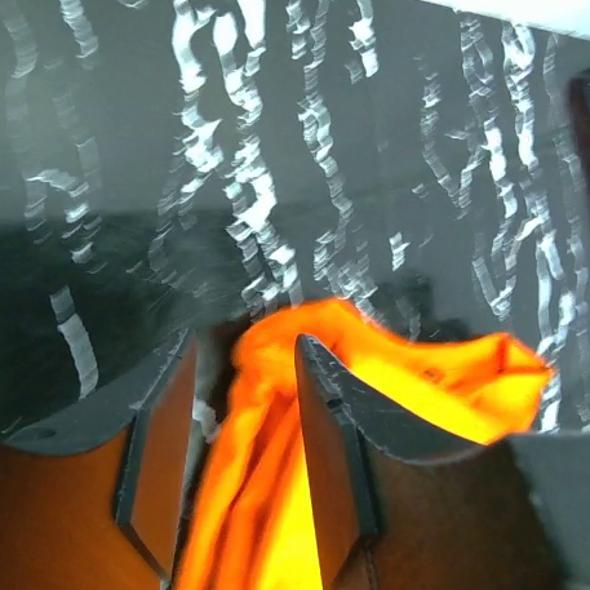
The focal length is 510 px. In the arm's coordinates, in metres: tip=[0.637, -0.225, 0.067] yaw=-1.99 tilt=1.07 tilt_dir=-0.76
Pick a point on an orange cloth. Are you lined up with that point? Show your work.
Orange cloth: pixel (252, 541)
Where the gripper would land, going straight down: (186, 346)
Offset right in the image ≈ 0.019 m
Offset up in the image ≈ -0.066 m
Image right, in the arm's axes = (cos(yaw), sin(yaw)) = (cos(-1.99), sin(-1.99)) = (-0.407, -0.913)
Image up, in the arm's axes = (-sin(yaw), cos(yaw)) = (0.913, -0.407)
Move = offset right * image right + offset up * image up = 0.019 * (-0.407, -0.913) + (-0.066) * (0.913, -0.407) = (-0.068, 0.010) m
New position = tip + move = (0.637, -0.225) + (-0.068, 0.010) = (0.569, -0.215) m
Distance to move = sqrt((-0.068)^2 + 0.010^2) = 0.069 m
Lined up (within 0.02 m)? 0.069 >= 0.02, so no
